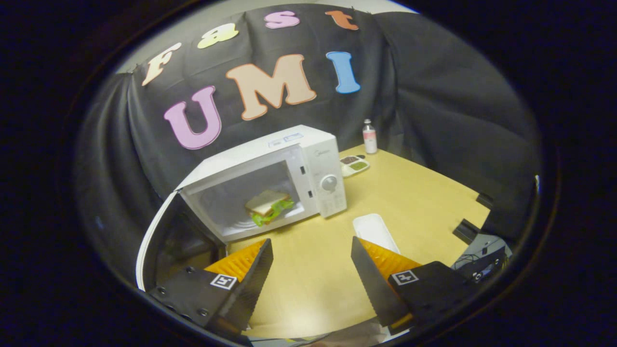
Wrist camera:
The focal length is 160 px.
If I'm looking through this camera, how far away is the sandwich at pixel <268, 206> (meters)? Format: JSON
Answer: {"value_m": 0.404}
Work out how far the white tray at pixel <375, 233> is from the spot at pixel <251, 129>. Report lengths in meters. Format: JSON
Answer: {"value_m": 0.635}
Need depth of the bottle at pixel <369, 136> from the camera. Report lengths in meters. Format: JSON
Answer: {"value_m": 0.644}
How far is the white tray at pixel <375, 233> from me, looking through this camera (meters)? Format: JSON
Answer: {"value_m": 0.309}
Estimate the distance from the camera to the wooden table at pixel <415, 202>. Report lengths in meters. Format: JSON
Answer: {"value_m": 0.377}
